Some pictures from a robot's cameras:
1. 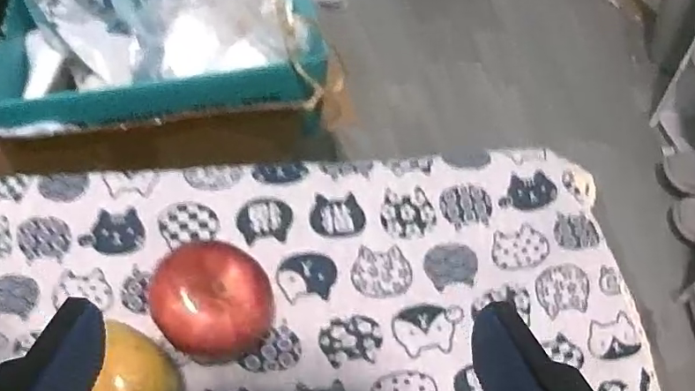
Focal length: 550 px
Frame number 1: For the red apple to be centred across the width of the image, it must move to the right.
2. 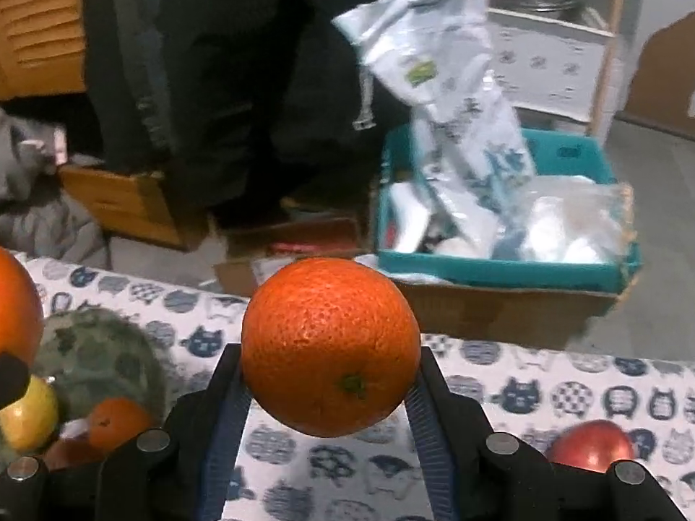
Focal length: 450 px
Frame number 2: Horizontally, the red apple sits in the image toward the right.
